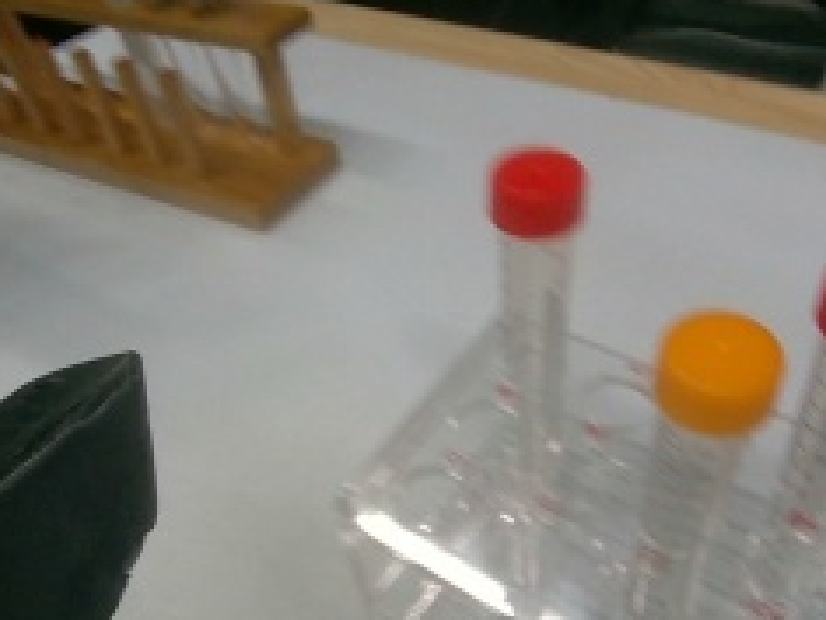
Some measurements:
Distance from camera: which is greater, the orange cap at x=719, y=366 or the wooden rack?

the wooden rack

How wide is the orange cap at x=719, y=366 from the gripper's point of view? A rough figure will do.

about 0.02 meters

I want to know how far the orange cap at x=719, y=366 is from the wooden rack at x=190, y=166. A rough figure will do.

about 0.32 meters

